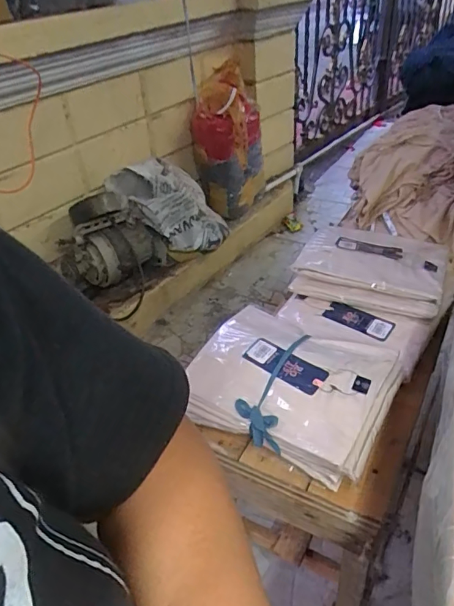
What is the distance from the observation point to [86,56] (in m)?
1.212

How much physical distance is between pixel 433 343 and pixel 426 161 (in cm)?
42.0

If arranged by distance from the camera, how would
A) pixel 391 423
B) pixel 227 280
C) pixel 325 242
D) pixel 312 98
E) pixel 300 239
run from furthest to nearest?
pixel 312 98
pixel 300 239
pixel 227 280
pixel 325 242
pixel 391 423

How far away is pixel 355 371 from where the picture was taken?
62.8 centimetres

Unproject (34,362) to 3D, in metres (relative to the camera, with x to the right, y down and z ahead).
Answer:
(-0.077, 0.024, 0.187)

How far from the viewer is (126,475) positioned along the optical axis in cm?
25.2

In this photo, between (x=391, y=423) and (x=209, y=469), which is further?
(x=391, y=423)

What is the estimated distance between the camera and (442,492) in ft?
1.225

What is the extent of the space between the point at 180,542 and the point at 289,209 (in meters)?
1.890

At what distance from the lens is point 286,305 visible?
864mm

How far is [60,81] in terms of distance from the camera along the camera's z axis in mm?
1209

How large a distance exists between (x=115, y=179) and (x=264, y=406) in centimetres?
104.3

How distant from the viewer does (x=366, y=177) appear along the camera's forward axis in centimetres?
108.0

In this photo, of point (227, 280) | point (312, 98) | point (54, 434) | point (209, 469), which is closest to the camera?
point (54, 434)

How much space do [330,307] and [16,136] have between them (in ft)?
2.708

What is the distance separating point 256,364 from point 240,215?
1.278 m

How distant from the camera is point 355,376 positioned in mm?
619

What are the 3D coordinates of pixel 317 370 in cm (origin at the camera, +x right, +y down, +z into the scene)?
(12.3, 9.1, 63.6)

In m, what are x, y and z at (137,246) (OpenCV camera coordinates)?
(-0.277, -0.175, 1.439)

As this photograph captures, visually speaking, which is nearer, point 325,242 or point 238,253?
point 325,242

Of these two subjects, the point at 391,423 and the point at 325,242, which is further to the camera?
the point at 325,242

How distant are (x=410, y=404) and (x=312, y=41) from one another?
82.44 inches

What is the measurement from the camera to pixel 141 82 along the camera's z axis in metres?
1.435
